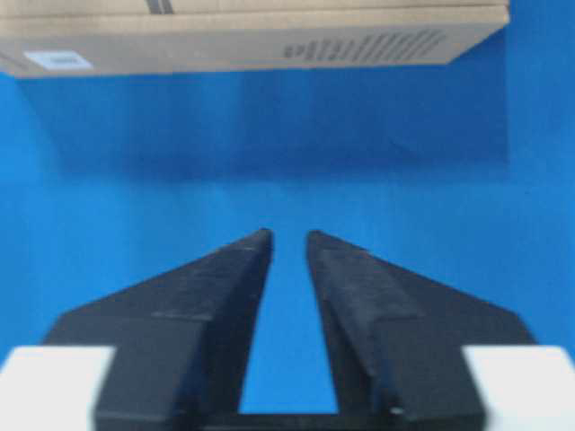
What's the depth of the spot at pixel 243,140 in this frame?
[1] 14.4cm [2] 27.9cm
2
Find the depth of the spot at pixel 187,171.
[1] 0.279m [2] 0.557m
1
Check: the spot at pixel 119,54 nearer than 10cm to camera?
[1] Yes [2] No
2
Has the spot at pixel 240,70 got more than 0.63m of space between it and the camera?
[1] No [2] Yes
1
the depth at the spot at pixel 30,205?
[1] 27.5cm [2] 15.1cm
1
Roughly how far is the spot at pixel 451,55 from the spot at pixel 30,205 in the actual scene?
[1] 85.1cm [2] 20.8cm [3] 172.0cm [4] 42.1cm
2
